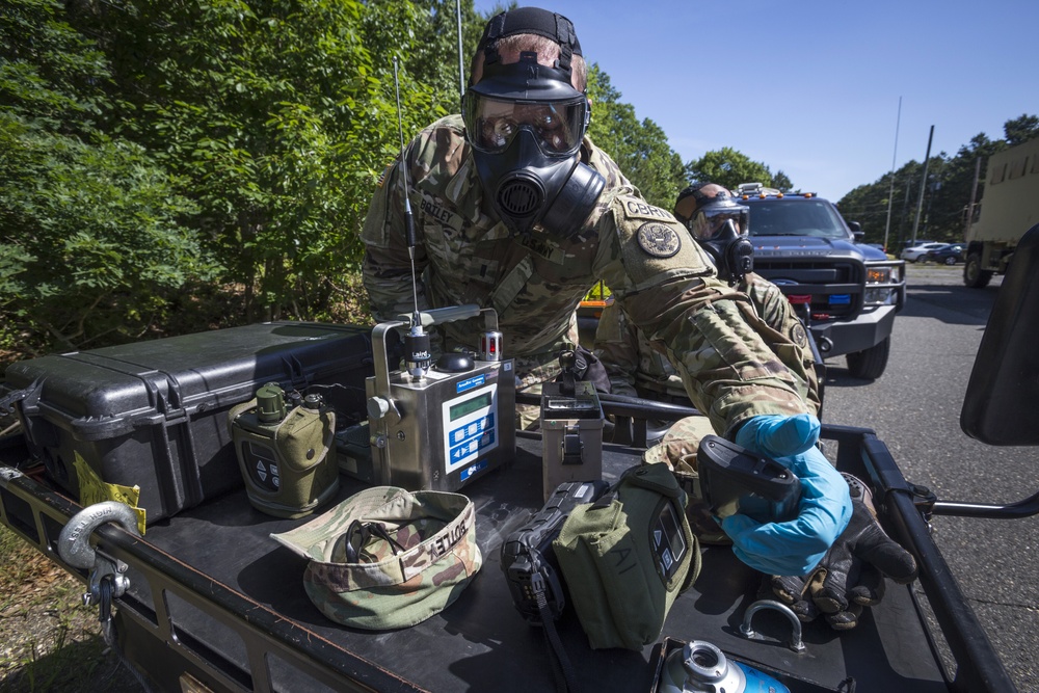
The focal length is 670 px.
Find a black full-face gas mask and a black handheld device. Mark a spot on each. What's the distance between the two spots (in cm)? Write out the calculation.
Black full-face gas mask: at (531, 130), depth ≈ 99.8 cm
Black handheld device: at (539, 554), depth ≈ 61.6 cm
Offset in the image plane ≈ 51.0 cm
Depth offset = 99.8 - 61.6 = 38.2 cm
Distance = sqrt(offset in the image plane^2 + depth offset^2) = sqrt(51.0^2 + 38.2^2) = 63.7 cm
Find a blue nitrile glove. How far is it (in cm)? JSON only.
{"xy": [813, 503], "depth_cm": 62.8}
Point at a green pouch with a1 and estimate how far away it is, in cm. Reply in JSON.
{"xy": [628, 558], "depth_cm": 60.4}
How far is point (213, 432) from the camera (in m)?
0.872
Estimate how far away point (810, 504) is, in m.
0.628
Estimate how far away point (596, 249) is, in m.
1.056
